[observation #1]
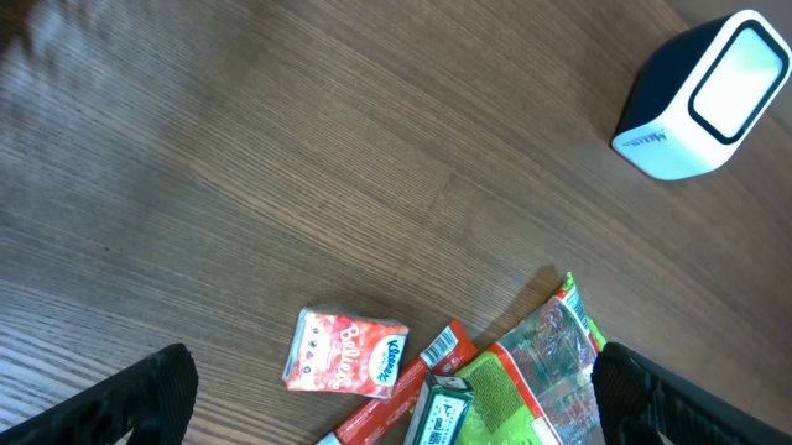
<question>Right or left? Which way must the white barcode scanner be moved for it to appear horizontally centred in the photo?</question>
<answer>left</answer>
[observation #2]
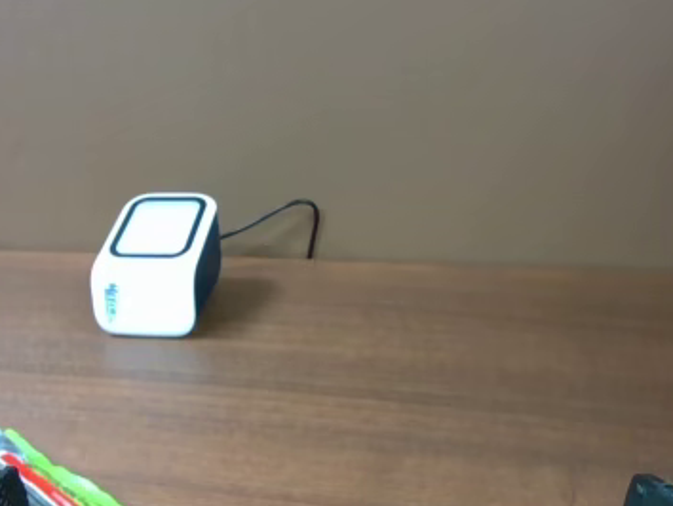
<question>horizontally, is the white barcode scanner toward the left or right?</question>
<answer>left</answer>
